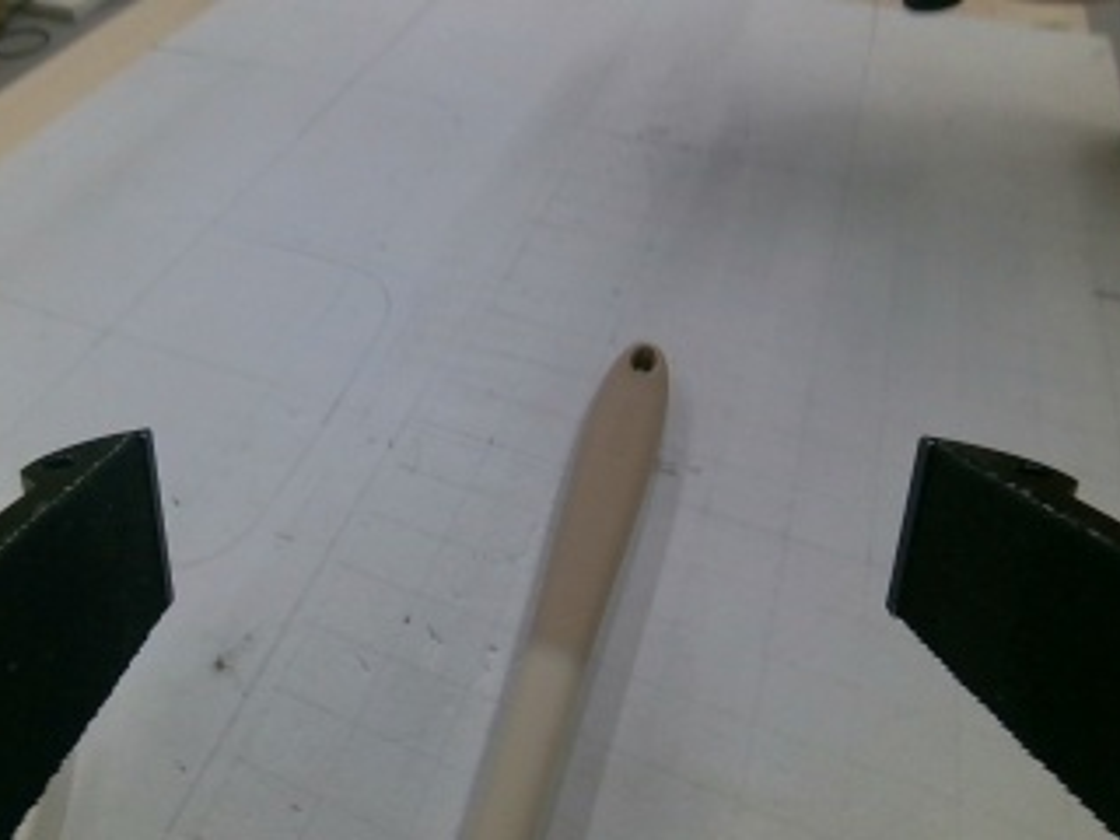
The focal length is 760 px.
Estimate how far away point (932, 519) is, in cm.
8.6
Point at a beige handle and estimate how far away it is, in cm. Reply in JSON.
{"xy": [614, 463], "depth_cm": 23.0}
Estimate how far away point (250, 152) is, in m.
0.371
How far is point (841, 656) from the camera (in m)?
0.203
